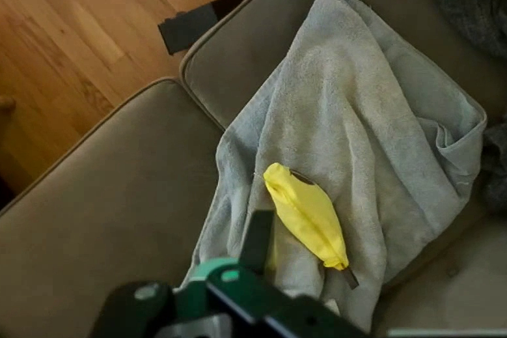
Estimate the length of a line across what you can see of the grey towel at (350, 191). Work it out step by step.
Actual size ~ 38.4 cm
Endpoints: (238, 115), (426, 243)
Size in the image = sqrt((426 - 238)**2 + (243 - 115)**2) = 227 px
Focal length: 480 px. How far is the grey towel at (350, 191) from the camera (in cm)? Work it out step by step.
Depth = focal length * actual size / size in the image = 480 * 38.4 / 227 = 81.2 cm
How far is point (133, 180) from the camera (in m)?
0.813
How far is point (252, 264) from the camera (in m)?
0.125
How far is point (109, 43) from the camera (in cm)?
122.6
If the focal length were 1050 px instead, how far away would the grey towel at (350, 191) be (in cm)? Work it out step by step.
Depth = focal length * actual size / size in the image = 1050 * 38.4 / 227 = 177.6 cm
